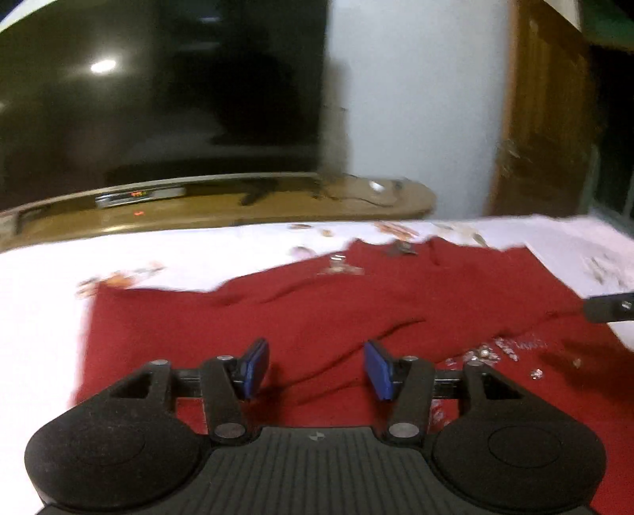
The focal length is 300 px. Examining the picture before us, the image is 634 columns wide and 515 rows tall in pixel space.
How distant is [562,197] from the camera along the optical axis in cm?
125.7

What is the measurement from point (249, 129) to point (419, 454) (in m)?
0.803

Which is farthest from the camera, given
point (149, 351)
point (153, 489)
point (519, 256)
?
point (519, 256)

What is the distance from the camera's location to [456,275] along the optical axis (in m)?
0.302

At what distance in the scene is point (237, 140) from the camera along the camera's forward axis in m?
0.714

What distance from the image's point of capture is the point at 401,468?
4.8cm

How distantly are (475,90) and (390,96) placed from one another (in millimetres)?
458

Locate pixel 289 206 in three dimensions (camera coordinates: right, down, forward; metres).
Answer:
(-0.061, -0.175, 0.748)

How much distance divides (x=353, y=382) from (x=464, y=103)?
1348mm

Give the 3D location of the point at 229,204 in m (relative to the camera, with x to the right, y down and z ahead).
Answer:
(-0.219, -0.181, 0.739)

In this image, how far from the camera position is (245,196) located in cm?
75.6

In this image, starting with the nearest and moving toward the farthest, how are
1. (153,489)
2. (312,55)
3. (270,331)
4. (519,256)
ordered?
(153,489) < (270,331) < (519,256) < (312,55)

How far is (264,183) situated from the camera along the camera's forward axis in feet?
2.690

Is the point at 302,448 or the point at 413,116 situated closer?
the point at 302,448

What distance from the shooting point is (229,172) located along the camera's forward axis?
75.7cm

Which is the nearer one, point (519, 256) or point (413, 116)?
point (519, 256)

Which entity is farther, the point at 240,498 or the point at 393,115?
the point at 393,115

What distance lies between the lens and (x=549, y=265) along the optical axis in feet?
1.253

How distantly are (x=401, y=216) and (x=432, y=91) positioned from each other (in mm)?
678

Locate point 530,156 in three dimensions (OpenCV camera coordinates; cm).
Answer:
(106.9, -57.9, 108.3)

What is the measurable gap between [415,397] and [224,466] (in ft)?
0.177

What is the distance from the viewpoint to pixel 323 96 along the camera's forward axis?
27.76 inches

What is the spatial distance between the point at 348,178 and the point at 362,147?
173 mm
